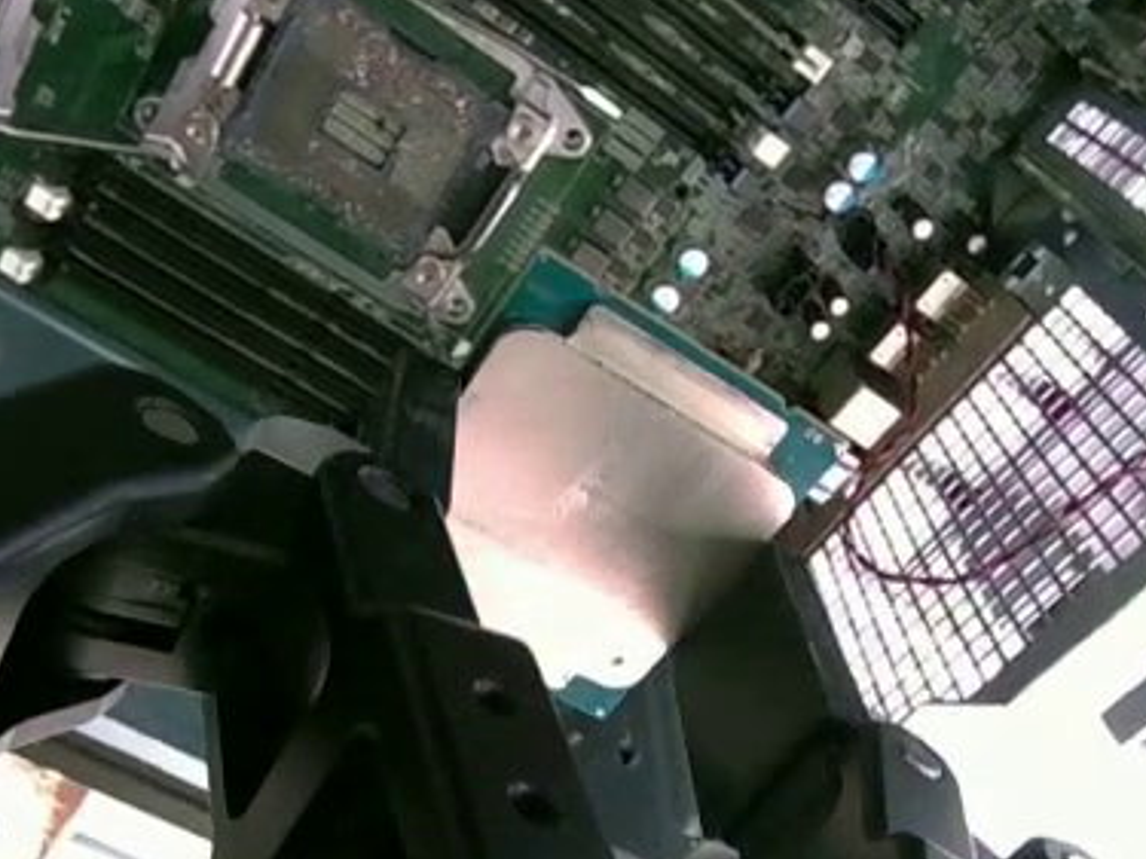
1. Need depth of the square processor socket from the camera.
12.4 inches.
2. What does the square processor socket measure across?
2.4 inches.
